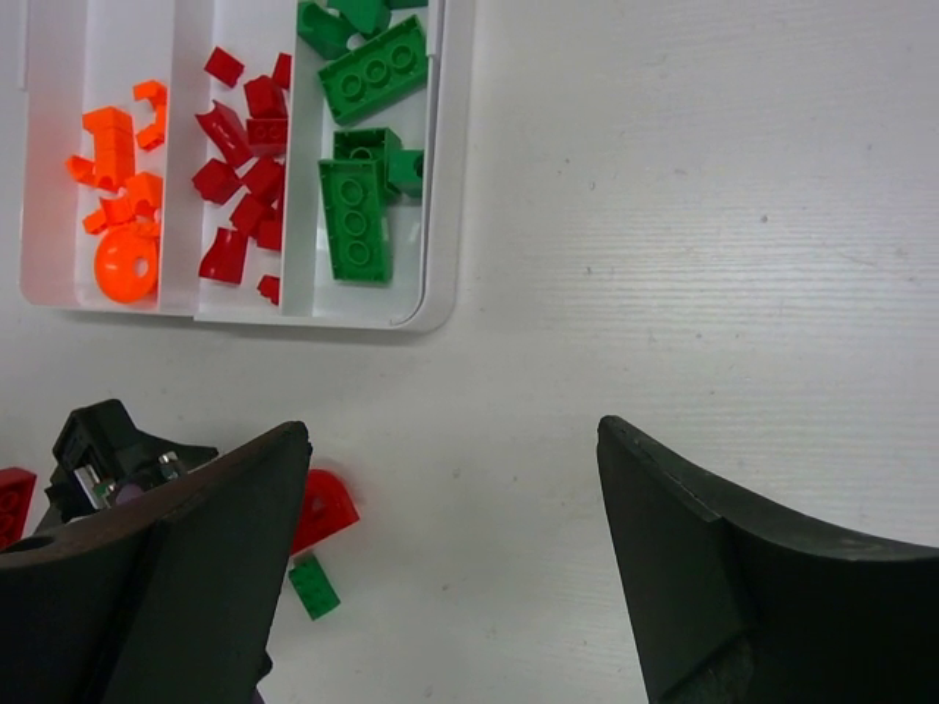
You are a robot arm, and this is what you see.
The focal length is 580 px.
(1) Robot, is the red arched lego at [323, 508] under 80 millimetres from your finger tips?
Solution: no
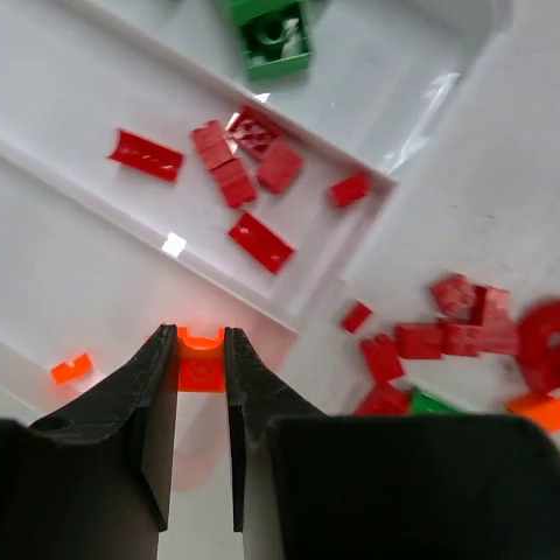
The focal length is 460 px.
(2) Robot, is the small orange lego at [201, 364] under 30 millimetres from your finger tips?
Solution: yes
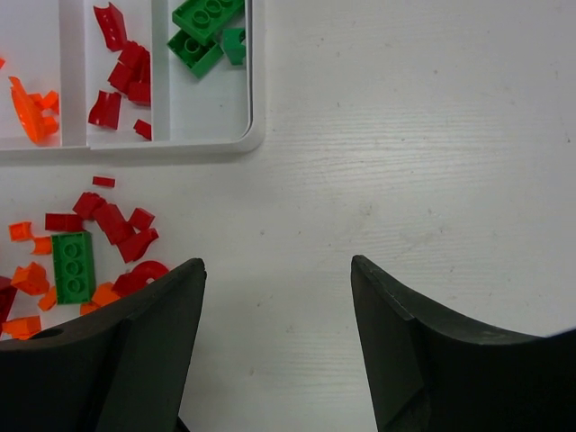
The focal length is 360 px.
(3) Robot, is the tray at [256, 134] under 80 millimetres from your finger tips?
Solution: no
